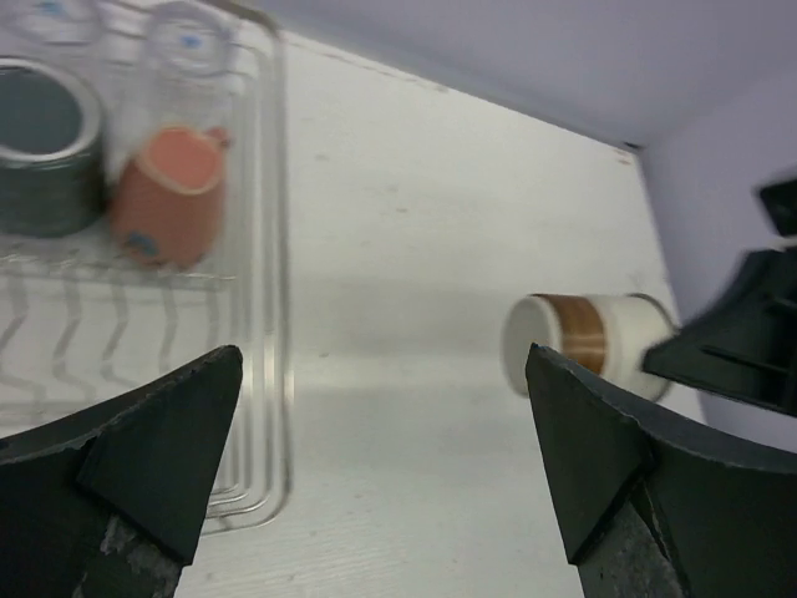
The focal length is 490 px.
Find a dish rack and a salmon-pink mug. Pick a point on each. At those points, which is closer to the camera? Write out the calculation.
Dish rack: pixel (268, 374), depth ≈ 43.4 cm
Salmon-pink mug: pixel (168, 206), depth ≈ 31.1 cm
Compare the depths: 31.1 < 43.4
Answer: salmon-pink mug
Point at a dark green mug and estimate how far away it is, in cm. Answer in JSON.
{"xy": [44, 150], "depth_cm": 28.9}
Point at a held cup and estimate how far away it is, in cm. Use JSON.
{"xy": [579, 343], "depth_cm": 28.2}
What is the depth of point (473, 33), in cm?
61.5
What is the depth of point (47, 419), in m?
0.343
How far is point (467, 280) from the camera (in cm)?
59.4
